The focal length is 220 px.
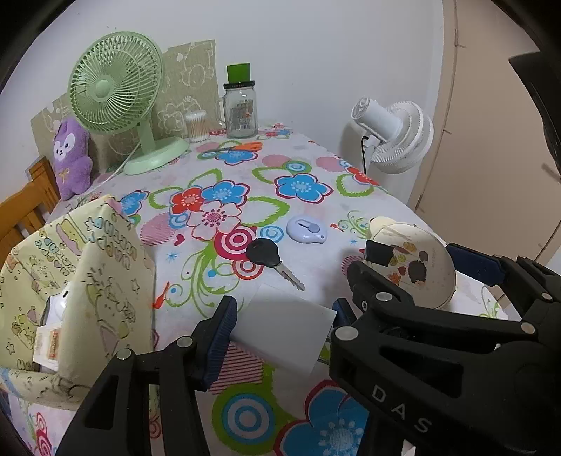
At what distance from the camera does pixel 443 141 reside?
0.787 meters

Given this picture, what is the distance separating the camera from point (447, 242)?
97.7 cm

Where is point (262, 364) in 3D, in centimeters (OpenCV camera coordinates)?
(-1.5, 8.8, 14.2)

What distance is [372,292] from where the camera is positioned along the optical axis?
92mm

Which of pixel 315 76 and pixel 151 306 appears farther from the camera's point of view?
pixel 315 76

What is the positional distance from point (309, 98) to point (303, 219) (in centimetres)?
57.2

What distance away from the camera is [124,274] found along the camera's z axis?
130 millimetres

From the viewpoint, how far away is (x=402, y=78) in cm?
60.2

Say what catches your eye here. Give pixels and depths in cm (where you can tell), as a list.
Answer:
- white fan (396, 133): 56.0 cm
- patterned fabric bin (70, 280)
- flowered tablecloth (309, 158): 37.5 cm
- green fan (116, 91)
- plain white block (286, 328): 10.1 cm

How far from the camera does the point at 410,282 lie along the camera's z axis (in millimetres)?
118

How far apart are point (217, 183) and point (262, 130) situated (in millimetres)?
282

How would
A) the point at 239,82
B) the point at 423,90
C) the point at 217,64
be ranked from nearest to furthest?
1. the point at 239,82
2. the point at 217,64
3. the point at 423,90

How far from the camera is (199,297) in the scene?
181 millimetres

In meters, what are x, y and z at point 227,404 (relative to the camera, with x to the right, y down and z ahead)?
(-0.039, 0.113, 0.119)

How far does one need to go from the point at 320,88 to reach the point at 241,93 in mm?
337

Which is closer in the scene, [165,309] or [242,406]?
[242,406]

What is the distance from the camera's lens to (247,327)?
10.2cm

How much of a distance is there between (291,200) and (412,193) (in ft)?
3.900
